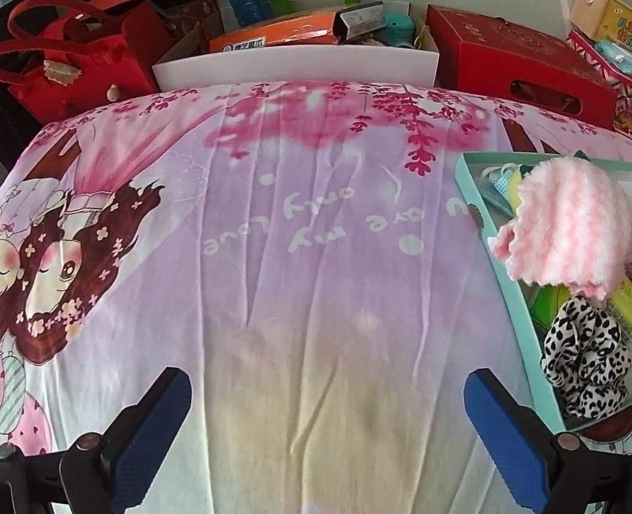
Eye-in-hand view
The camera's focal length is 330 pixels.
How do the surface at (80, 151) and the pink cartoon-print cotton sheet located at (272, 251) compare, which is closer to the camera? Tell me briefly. The closer one is the pink cartoon-print cotton sheet located at (272, 251).
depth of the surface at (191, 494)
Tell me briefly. Its depth is about 15.0 cm.
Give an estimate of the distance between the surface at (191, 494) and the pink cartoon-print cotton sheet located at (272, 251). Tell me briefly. 17.4 cm
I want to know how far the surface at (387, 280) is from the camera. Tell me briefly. The camera is 22.3 cm from the surface at (387, 280).
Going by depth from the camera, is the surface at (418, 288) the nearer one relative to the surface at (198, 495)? no
